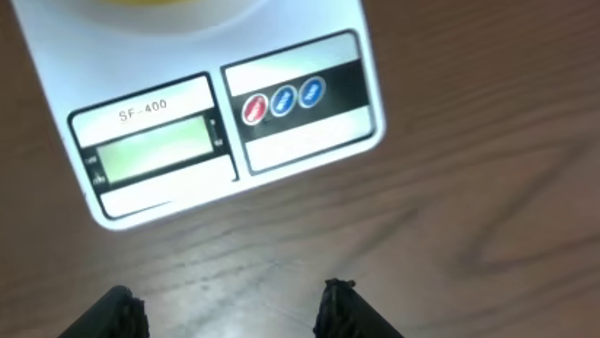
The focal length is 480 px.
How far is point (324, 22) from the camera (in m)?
0.223
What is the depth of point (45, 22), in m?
0.205
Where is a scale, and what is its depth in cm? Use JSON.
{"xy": [200, 111], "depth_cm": 22.3}
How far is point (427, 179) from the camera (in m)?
0.263
